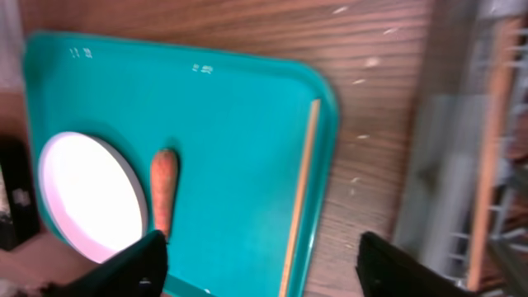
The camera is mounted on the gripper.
In the left-right direction, how far is the thin wooden chopstick at (316,103) from the fingers?
Answer: Maybe 0.05 m right.
Quick check: fingertips to the white shallow dish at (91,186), along the approach axis, how far?
Answer: Around 0.24 m forward.
Quick one: depth of the thin wooden chopstick at (316,103)?
Answer: It's about 0.23 m away.
